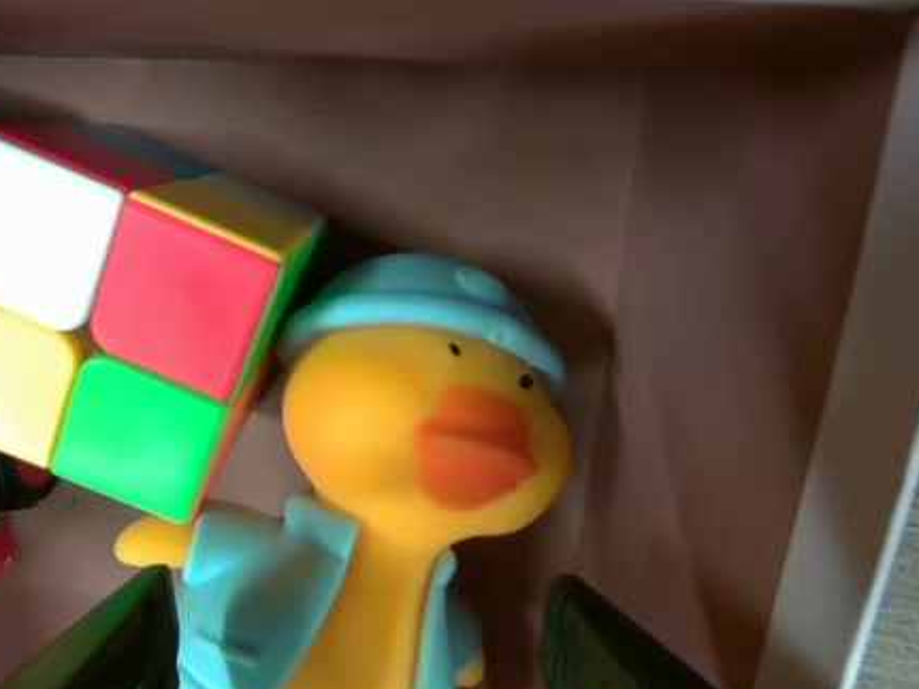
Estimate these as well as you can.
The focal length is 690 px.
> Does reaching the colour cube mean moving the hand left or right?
left
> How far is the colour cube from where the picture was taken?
10.1 cm
